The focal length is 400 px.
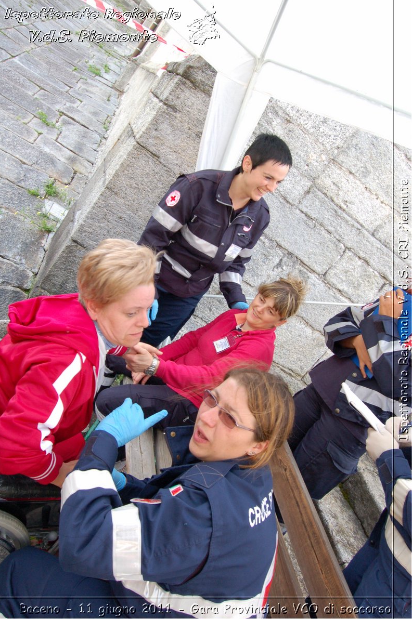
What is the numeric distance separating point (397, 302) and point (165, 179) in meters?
1.84

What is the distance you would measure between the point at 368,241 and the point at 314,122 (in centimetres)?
114

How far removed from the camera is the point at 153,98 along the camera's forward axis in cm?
296

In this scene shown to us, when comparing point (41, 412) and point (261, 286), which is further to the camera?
point (261, 286)

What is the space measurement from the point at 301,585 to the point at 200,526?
1717mm

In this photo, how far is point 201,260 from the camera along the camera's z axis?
2576 millimetres

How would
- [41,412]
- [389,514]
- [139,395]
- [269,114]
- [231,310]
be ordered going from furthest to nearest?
[269,114] → [231,310] → [139,395] → [389,514] → [41,412]

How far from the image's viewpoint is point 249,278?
12.0 ft

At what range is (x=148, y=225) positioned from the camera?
7.94 feet

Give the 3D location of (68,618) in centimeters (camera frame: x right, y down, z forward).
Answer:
(-44, 99, 130)

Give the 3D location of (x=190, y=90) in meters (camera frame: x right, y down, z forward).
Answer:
(-0.11, -1.53, 2.83)

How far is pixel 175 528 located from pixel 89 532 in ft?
0.76

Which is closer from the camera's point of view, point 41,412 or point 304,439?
point 41,412

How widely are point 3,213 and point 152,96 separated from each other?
1782mm

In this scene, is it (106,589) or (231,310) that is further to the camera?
(231,310)

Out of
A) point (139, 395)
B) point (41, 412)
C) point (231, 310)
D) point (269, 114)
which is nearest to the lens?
point (41, 412)

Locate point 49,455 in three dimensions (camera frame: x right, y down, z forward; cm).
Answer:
(-56, 52, 144)

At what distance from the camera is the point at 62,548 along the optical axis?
1095 mm

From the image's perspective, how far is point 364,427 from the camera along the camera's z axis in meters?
2.21

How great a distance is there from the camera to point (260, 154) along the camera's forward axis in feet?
7.52

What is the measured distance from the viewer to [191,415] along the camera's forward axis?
7.09 feet

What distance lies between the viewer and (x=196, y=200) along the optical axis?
7.81 feet

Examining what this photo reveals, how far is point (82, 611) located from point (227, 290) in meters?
2.03
